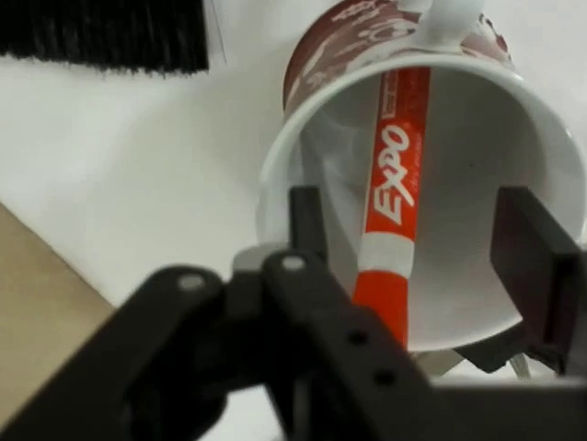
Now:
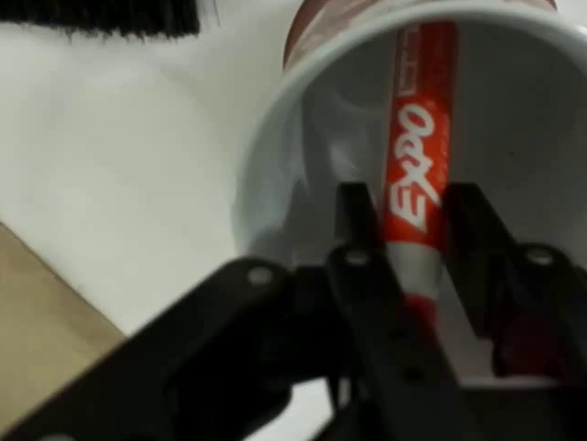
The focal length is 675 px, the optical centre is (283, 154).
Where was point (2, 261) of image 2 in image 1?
[30, 264]
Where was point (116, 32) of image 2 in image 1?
[141, 70]
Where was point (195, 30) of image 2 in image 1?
[206, 67]
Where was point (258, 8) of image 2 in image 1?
[258, 49]
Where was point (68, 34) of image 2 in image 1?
[101, 71]
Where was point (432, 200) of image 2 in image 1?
[407, 200]
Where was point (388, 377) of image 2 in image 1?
on the gripper
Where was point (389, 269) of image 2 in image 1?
on the gripper
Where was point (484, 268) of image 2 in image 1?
on the gripper
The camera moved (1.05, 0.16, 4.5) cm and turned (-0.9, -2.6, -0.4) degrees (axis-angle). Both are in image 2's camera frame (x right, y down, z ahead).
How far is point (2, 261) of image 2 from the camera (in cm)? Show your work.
In image 1: (30, 264)
Lens distortion: small
With the camera's turn undone = (30, 264) rotated by (0.9, 2.6, 0.4) degrees = (64, 250)
Disparity in x = 64 - 2 = 62 px
Pixels from centre = 64 - 283 = -219 px
Depth = (focal length * move right - pixels from centre * move ahead) / disparity = (675 * 1.05 - (-219) * 4.5) / 62 = (708.75 - (-985.5)) / 62 = 1694.25 / 62 = 27.3 cm
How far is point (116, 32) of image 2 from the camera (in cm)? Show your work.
In image 1: (141, 70)
Lens distortion: small
With the camera's turn undone = (141, 70) rotated by (0.9, 2.6, 0.4) degrees = (173, 59)
Disparity in x = 173 - 116 = 57 px
Pixels from centre = 173 - 283 = -110 px
Depth = (focal length * move right - pixels from centre * move ahead) / disparity = (675 * 1.05 - (-110) * 4.5) / 57 = (708.75 - (-495)) / 57 = 1203.75 / 57 = 21.1 cm
